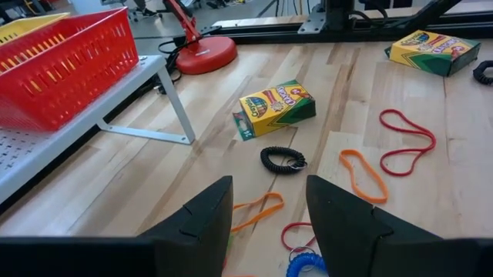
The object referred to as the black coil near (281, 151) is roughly 5.6 centimetres long.
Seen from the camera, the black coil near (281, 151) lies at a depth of 32.4 centimetres.
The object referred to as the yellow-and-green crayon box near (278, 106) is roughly 12.0 centimetres long.
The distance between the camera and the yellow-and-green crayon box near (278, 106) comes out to 36.0 centimetres.
